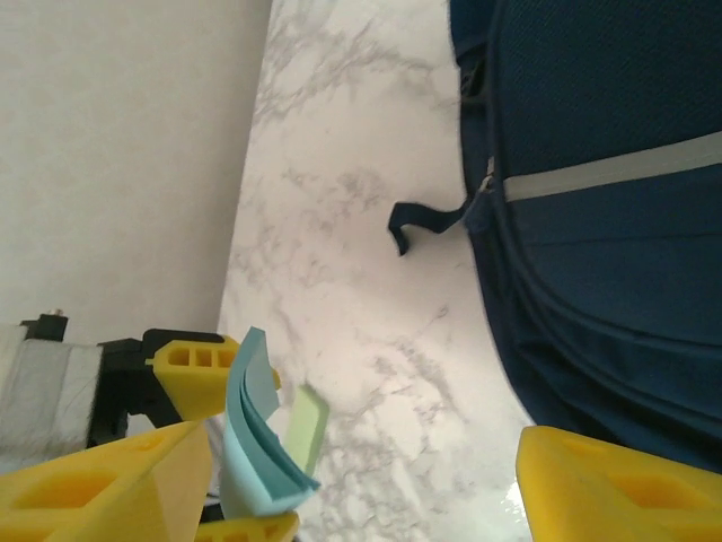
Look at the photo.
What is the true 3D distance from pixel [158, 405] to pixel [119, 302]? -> About 20.5 in.
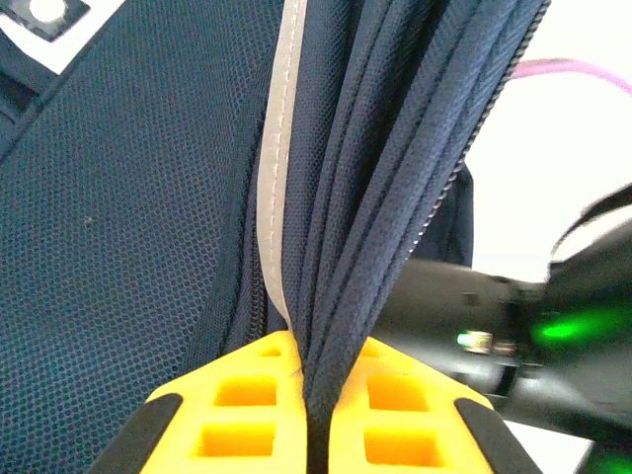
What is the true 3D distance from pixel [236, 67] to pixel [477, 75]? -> About 5.7 in.
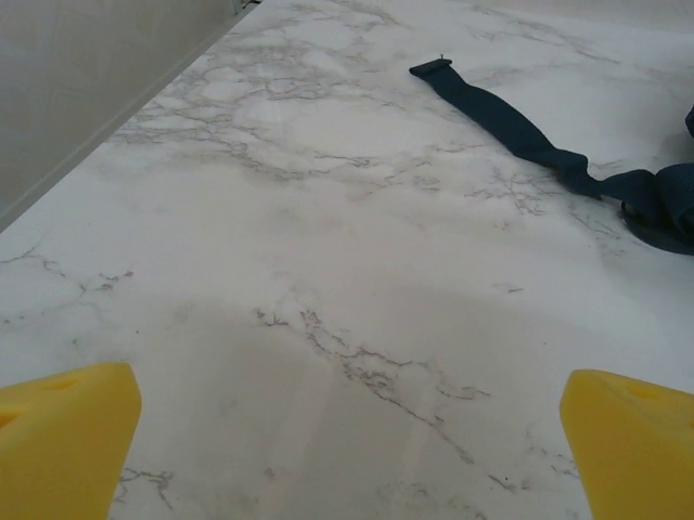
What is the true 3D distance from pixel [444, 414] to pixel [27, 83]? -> About 11.6 in.
